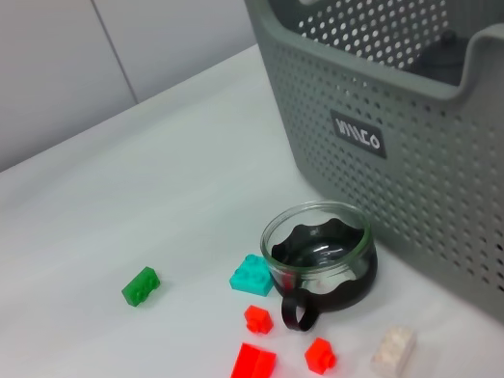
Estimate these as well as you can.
Suppose a calibration error shifted a marker from the small green block at (145, 282) to the small red block at (256, 317). In which direction is the shift, right or left?
right
To get the small green block at (145, 282) more centred, should the arm rotate the camera a bit left?
yes
Rotating the picture 90 degrees counterclockwise, which would sit farther right, the long red block at (254, 364) or the blue block at (251, 279)?
the long red block
